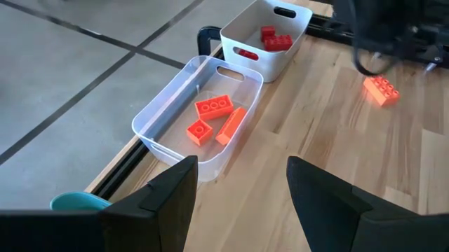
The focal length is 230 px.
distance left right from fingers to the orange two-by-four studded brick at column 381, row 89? Maybe 28.9 cm to the right.
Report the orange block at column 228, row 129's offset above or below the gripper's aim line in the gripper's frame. Move the gripper 7.6 cm down.
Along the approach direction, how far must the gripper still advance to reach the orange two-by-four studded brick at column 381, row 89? Approximately 34.0 cm.
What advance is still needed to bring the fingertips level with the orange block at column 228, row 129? 25.7 cm more.
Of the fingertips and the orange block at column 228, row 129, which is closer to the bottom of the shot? The fingertips are nearer the bottom of the shot than the orange block at column 228, row 129.
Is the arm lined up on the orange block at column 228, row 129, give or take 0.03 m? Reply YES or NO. NO
